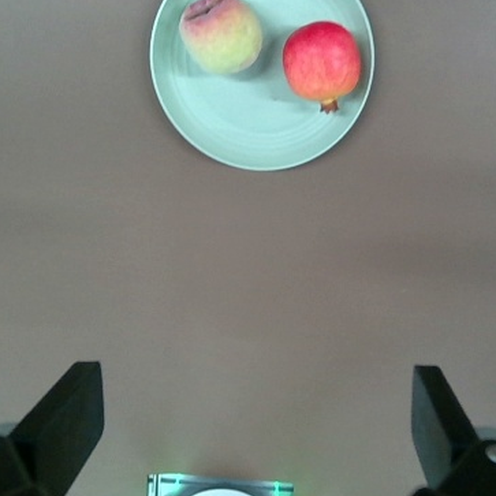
Would a sleeve tailored to the green plate at pixel (x=243, y=118) be too loose on the round red pomegranate?
=> yes
If I'm setting the round red pomegranate down, will it need more room than the green plate at pixel (x=243, y=118)?
=> no
